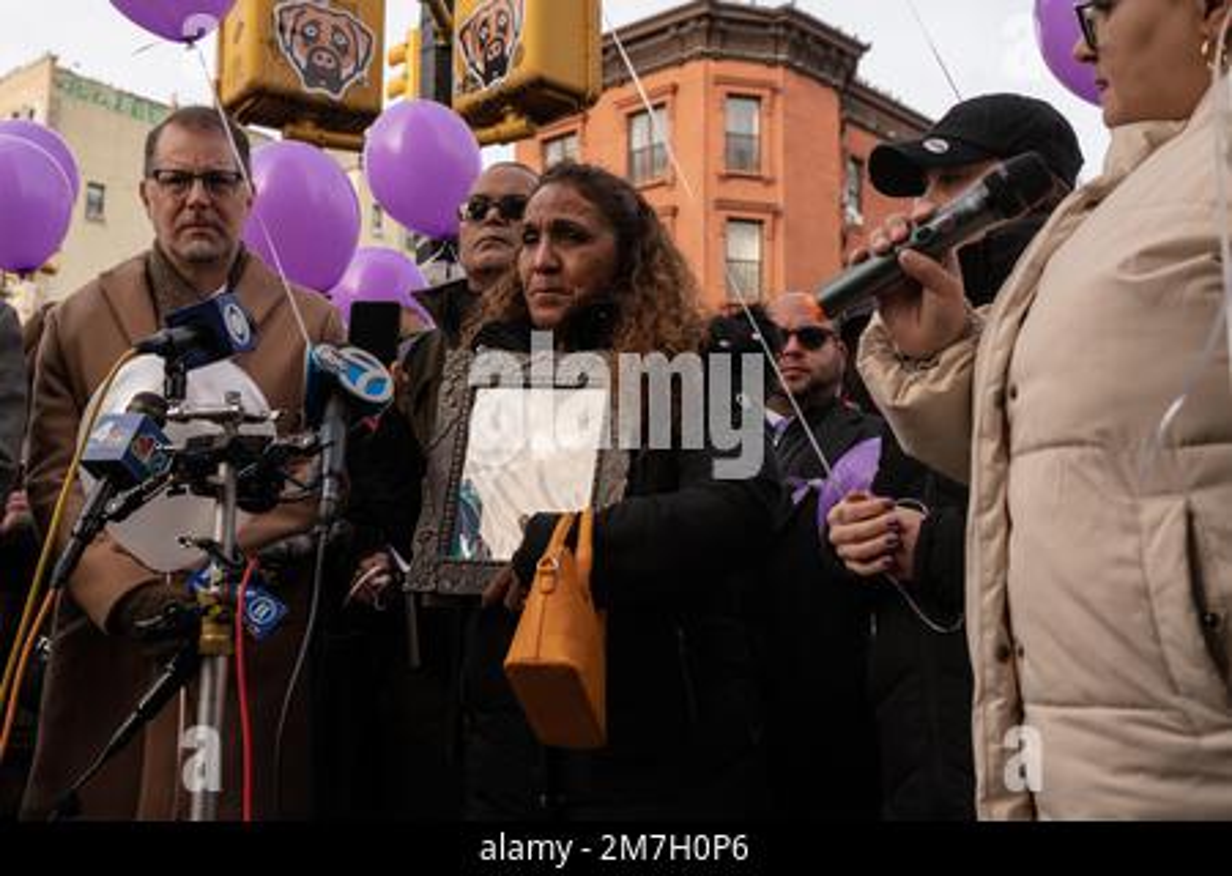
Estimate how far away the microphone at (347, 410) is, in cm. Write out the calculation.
Edges: (348, 344), (343, 515)
Actual size across the view ≈ 29.7 cm
Size in the image = √((348 − 343)² + (515 − 344)²) = 171 px
Focal length ≈ 1190 px
Distance from the camera = focal length × actual size / size in the image = 1190 × 29.7 / 171 = 206.7 cm
